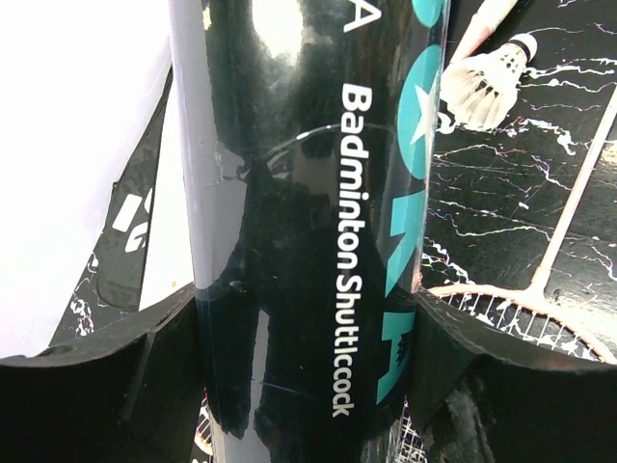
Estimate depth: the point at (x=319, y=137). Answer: approximately 7.7 cm
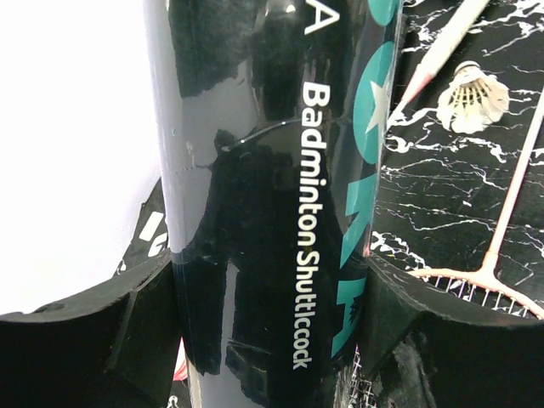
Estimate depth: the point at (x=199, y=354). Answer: approximately 10.5 cm
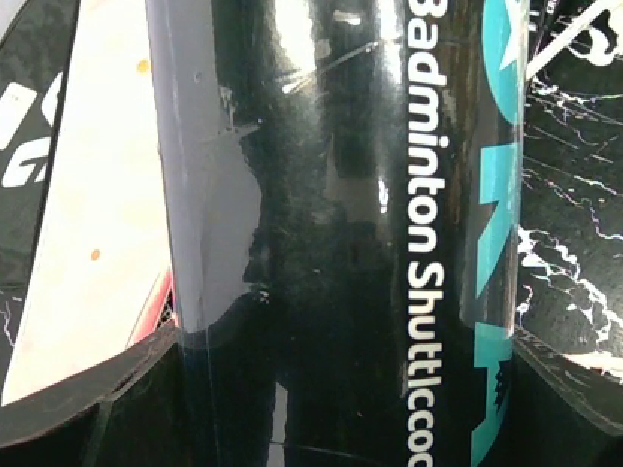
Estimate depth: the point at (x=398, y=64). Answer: approximately 8.0 cm
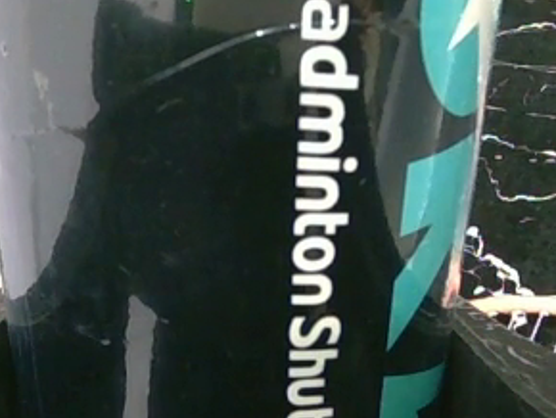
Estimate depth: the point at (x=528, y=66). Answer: approximately 35.1 cm
